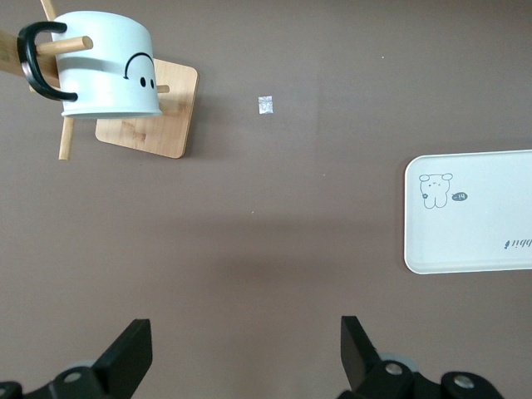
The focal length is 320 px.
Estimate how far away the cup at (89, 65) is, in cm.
27.2
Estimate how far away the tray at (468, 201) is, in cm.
59.9
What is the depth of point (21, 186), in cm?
60.2
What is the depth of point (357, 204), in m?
0.590
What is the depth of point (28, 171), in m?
0.597
